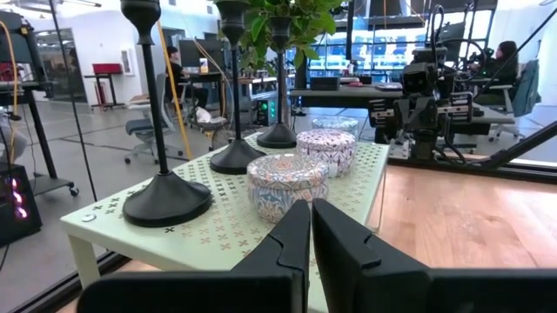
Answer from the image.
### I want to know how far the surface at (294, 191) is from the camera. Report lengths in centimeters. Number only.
19

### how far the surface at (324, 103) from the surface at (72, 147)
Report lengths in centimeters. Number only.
395

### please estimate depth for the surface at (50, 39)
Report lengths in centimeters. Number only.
488

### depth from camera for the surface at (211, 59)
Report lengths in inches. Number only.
177

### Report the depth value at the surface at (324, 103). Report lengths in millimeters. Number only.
1113

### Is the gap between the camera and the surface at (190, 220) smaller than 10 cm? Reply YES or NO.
NO

